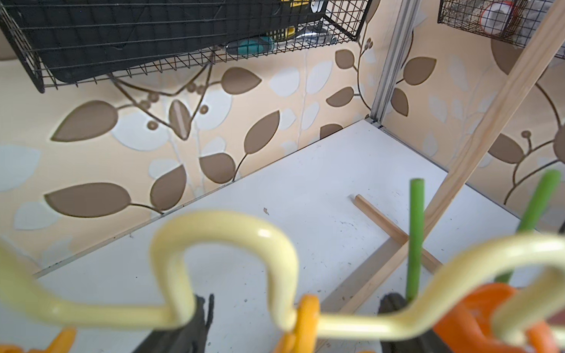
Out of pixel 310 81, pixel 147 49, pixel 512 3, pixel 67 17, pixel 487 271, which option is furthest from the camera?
pixel 310 81

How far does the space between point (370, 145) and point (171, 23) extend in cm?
59.5

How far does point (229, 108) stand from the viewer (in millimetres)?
500

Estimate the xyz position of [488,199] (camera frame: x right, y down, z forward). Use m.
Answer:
(0.481, 0.049, 0.575)

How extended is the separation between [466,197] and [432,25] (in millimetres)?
412

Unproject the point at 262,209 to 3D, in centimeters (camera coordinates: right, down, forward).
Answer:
(-4.1, 6.4, 54.0)

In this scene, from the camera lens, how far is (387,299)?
0.297 ft

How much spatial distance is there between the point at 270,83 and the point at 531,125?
1.892 feet

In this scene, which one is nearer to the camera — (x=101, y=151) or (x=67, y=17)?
(x=67, y=17)

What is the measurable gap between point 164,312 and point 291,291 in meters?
0.04

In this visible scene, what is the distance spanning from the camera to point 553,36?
0.724 ft

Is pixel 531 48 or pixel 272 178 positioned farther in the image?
pixel 272 178

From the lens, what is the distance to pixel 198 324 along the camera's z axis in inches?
3.64

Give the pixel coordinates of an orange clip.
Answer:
[301,345]

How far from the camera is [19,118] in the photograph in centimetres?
33.2

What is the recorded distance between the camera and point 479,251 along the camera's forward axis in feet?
0.19

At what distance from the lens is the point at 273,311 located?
7.6cm

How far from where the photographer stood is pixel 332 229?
51.1 cm

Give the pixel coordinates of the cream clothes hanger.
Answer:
(222, 220)
